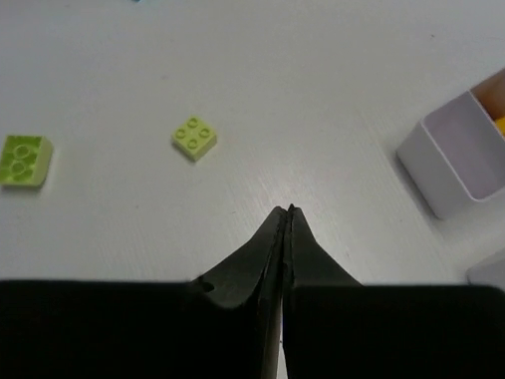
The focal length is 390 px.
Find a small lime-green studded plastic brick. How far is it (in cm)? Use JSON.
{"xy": [26, 157], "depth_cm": 34.8}
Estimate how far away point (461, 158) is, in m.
0.401
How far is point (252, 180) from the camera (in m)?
0.392
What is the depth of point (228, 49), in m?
0.443
